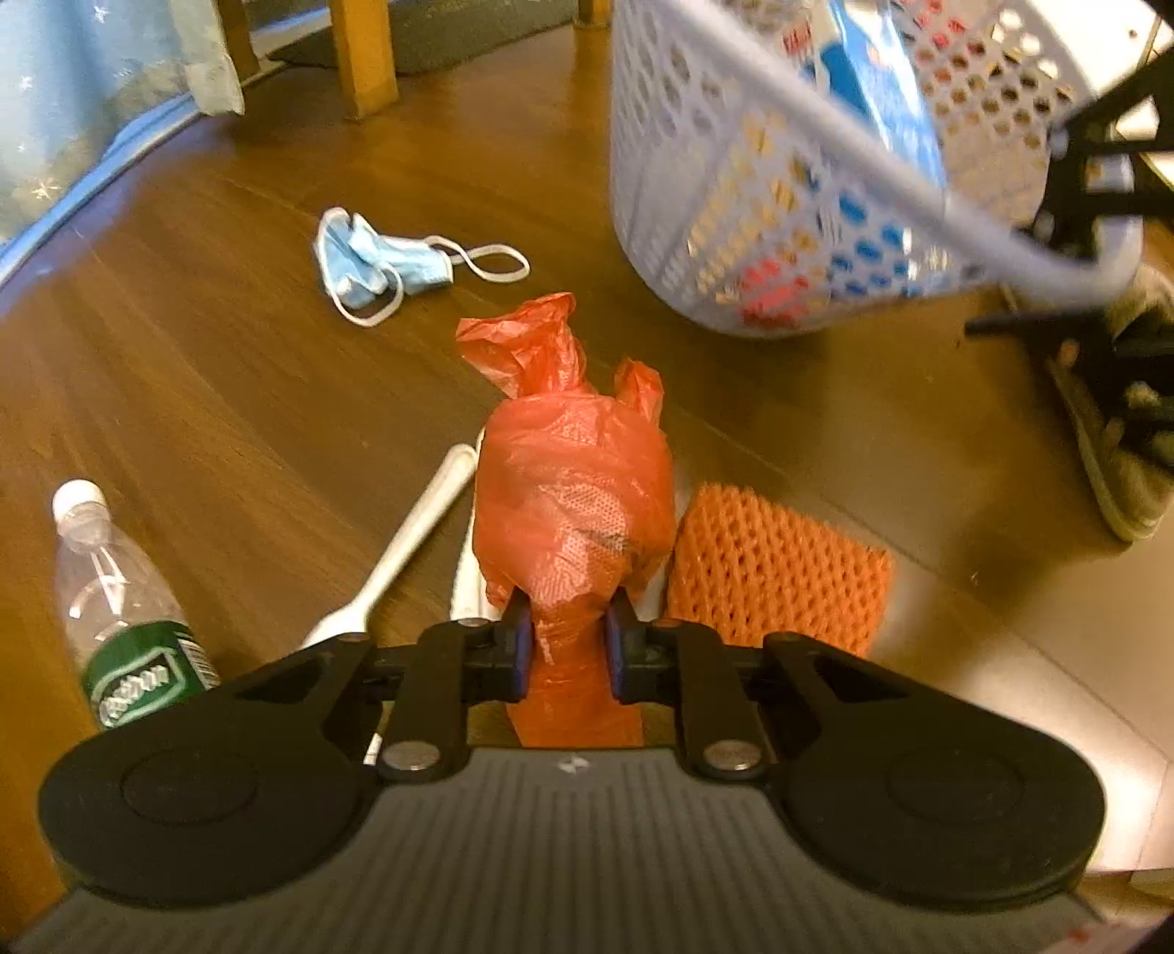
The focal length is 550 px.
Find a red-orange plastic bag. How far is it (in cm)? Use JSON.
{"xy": [572, 521], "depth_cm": 14.4}
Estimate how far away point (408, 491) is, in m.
0.248
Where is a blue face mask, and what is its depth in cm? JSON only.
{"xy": [360, 263], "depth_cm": 28.1}
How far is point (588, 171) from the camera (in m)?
0.376
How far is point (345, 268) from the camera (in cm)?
28.2
